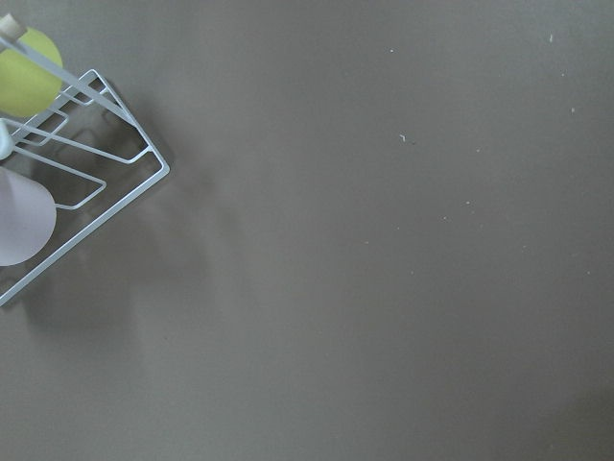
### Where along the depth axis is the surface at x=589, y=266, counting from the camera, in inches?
15.5

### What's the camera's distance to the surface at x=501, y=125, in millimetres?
413

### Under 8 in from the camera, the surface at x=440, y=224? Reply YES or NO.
NO

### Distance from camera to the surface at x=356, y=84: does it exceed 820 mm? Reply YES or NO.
NO

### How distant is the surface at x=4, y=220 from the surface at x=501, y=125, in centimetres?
42.0

